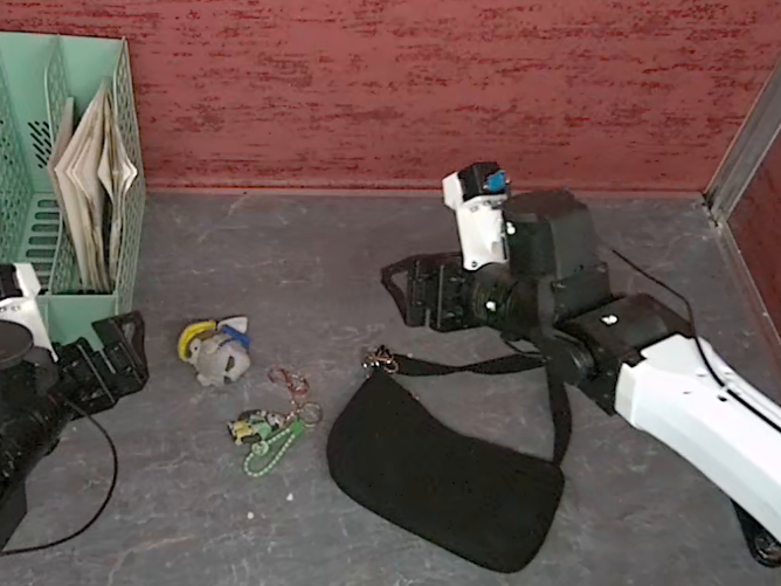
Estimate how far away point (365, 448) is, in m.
0.975
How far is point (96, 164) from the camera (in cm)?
94.5
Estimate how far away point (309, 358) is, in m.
1.054
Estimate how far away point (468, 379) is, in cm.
104.3
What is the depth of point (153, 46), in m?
1.074
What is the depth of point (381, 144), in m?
1.205
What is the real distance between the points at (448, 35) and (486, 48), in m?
0.054
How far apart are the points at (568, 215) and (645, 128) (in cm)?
65.0
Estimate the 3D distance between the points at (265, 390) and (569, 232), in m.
0.499
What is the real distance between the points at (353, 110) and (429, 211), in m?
0.189
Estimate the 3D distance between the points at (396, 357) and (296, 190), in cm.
34.5
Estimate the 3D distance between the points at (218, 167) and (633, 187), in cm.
62.1
